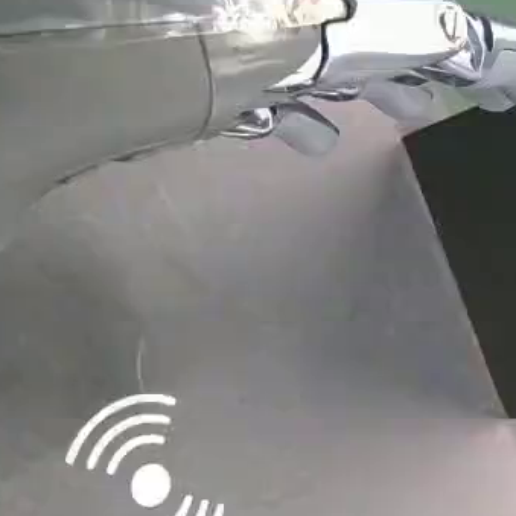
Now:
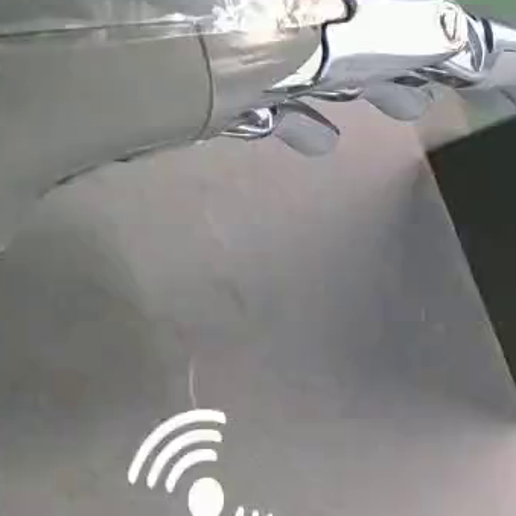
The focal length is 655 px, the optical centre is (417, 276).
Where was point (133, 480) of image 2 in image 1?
[70, 462]
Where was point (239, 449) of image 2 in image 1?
[190, 436]
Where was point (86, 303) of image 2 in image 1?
[25, 279]
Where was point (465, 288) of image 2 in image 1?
[441, 279]
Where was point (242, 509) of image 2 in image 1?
[190, 496]
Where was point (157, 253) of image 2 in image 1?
[106, 230]
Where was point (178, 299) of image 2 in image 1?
[128, 278]
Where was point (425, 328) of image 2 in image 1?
[397, 318]
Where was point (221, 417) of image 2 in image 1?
[169, 400]
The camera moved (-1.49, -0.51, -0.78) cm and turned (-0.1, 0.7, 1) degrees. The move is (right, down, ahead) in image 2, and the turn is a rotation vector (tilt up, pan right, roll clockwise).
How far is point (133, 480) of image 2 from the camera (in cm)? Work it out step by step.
In image 1: (70, 462)
Lens distortion: small
With the camera's turn undone = (70, 462) rotated by (0.1, -0.7, -1) degrees = (63, 468)
Parallax in x = 63 - 133 = -70 px
Pixels from centre = 63 - 417 = -354 px
Depth = (focal length * move right - pixels from centre * move ahead) / parallax = (655 * (-1.49) - (-354) * (-0.78)) / (-70) = (-975.95 - 276.12) / (-70) = -1252.07 / (-70) = 17.9 cm
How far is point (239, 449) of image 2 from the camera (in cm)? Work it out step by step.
In image 1: (190, 436)
Lens distortion: small
With the camera's turn undone = (190, 436) rotated by (0.1, -0.7, -1) degrees = (184, 439)
Parallax in x = 184 - 239 = -55 px
Pixels from centre = 184 - 417 = -233 px
Depth = (focal length * move right - pixels from centre * move ahead) / parallax = (655 * (-1.49) - (-233) * (-0.78)) / (-55) = (-975.95 - 181.74) / (-55) = -1157.69 / (-55) = 21.0 cm
